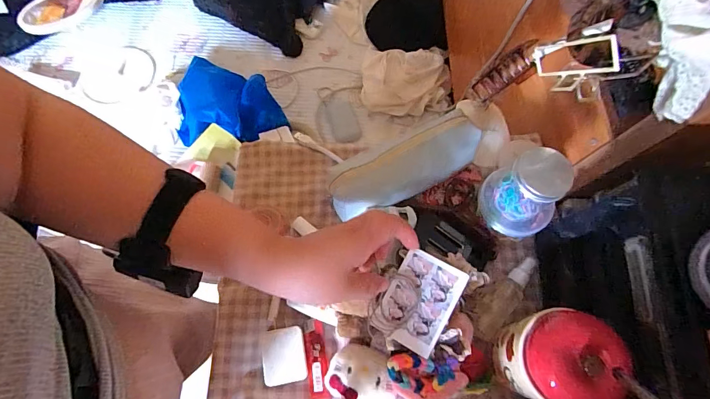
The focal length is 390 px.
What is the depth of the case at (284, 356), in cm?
42.8
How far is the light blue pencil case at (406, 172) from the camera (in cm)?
47.6
